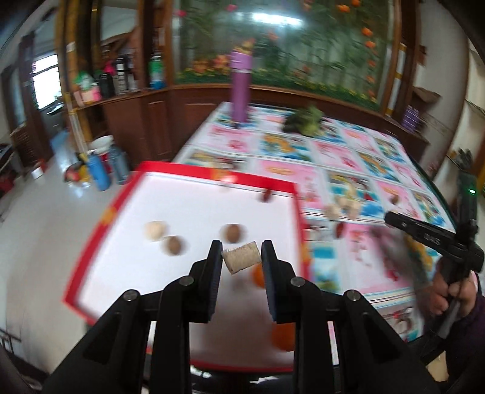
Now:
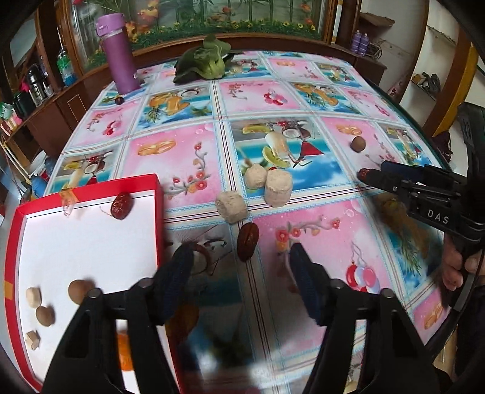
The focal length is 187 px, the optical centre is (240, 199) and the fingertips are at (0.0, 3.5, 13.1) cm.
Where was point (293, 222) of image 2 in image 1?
[359, 229]
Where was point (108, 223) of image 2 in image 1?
[255, 202]
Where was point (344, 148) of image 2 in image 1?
[386, 200]
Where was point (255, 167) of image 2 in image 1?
[342, 197]
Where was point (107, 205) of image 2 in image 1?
[251, 192]
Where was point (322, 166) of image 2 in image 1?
[374, 207]
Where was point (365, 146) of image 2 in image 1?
[399, 202]
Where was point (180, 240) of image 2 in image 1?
[304, 222]
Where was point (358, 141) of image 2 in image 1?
[395, 198]
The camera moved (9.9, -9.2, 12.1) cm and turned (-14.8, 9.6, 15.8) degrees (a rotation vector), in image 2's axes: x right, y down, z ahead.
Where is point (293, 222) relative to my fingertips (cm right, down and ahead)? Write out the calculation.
Same point in image 1: (359, 229)
Lens distortion: noticeable, but triangulation still works here
Corrected for the turn = (359, 229) rotated by (14.8, -9.6, -15.8) degrees = (317, 153)
Disparity in y = 153 - 222 = -69 px
Pixels from centre = 153 - 199 = -46 px
Depth = (focal length · move down - pixels from centre · move ahead) / disparity = (187 · (-9.2) - (-46) · 12.1) / (-69) = (-1720.4 - (-556.6)) / (-69) = -1163.8 / (-69) = 16.9 cm
Right of the camera = (x - centre x) · depth / focal length = (293 - 240) · 16.9 / 187 = 4.8 cm
Down from the camera = (y - centre y) · depth / focal length = (222 - 199) · 16.9 / 187 = 2.1 cm
From the fingertips = (right, down, depth) - fingertips = (4.8, 2.1, 16.9) - (0.0, 3.5, 13.1) = (4.8, -1.4, 3.8) cm
If I closed now, would that point be between the fingertips? no
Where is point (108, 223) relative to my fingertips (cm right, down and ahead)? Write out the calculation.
Same point in image 1: (255, 202)
Lens distortion: too large to triangulate
Depth ≈ 15.4 cm
Right of the camera ≈ -13.3 cm
Down from the camera ≈ 2.4 cm
From the fingertips = (right, down, depth) - fingertips = (-13.3, 2.4, 15.4) - (0.0, 3.5, 13.1) = (-13.3, -1.1, 2.3) cm
If I closed now, would that point be between the fingertips? no
